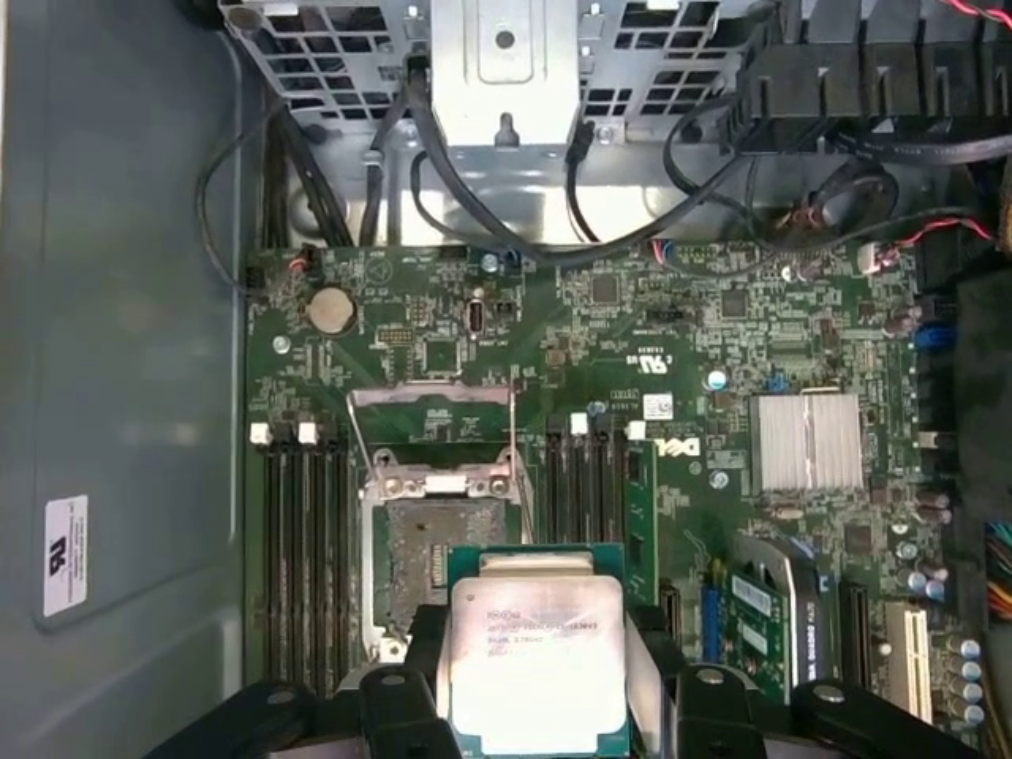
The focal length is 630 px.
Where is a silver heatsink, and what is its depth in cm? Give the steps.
Pixel: (807, 445)
Opposite edges: (753, 446), (859, 439)
Span in pixels = √((859 − 753)² + (446 − 439)²) = 106 px
Real span ≈ 4.5 cm
Depth = focal length × real span / span in pixels = 630 × 4.5 / 106 = 26.7 cm
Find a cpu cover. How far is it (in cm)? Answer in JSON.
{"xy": [434, 394], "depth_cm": 27.9}
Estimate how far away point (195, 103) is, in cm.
24.2
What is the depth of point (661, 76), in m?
0.261
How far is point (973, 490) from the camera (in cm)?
24.8
